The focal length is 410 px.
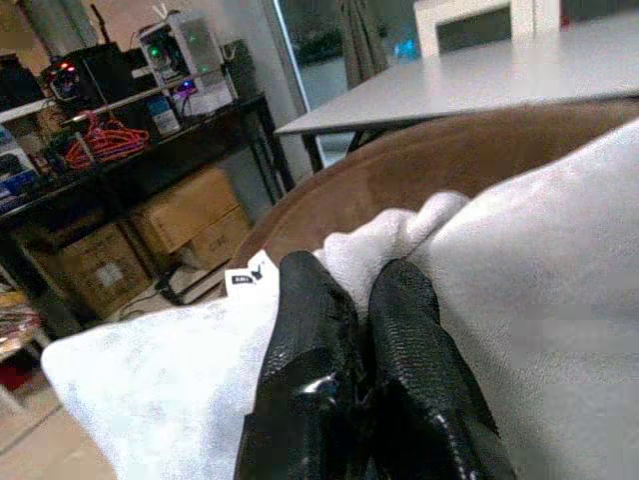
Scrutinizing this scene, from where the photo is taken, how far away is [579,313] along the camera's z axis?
81mm

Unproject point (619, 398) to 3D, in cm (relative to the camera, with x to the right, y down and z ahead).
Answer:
(6.0, 3.2, 7.9)

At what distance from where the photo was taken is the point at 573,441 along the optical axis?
0.080 m

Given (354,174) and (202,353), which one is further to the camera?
(354,174)

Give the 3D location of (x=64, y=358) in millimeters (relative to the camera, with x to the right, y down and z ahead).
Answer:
(-87, 42, 139)

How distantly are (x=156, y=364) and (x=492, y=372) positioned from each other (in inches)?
3.58

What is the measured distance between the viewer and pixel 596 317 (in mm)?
80

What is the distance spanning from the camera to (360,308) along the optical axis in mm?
79

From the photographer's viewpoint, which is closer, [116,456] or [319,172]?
[116,456]

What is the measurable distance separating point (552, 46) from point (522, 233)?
44.46 inches

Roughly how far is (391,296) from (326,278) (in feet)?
0.043

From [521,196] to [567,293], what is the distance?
22 millimetres

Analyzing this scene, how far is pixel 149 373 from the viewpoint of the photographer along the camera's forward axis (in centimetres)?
11.7

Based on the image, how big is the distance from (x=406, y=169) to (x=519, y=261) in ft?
2.054

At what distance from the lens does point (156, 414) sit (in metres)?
0.109

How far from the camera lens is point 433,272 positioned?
9.2 cm

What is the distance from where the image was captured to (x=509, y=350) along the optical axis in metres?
0.087

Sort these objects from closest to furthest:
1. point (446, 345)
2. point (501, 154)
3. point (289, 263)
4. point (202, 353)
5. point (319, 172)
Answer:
1. point (446, 345)
2. point (289, 263)
3. point (202, 353)
4. point (501, 154)
5. point (319, 172)

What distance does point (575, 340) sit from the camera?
0.082 meters

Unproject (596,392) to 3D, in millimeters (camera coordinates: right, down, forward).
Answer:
(56, 31, 80)

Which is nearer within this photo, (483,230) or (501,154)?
(483,230)

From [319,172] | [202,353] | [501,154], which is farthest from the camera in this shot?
[319,172]

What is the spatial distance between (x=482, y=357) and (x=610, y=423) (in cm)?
2.6
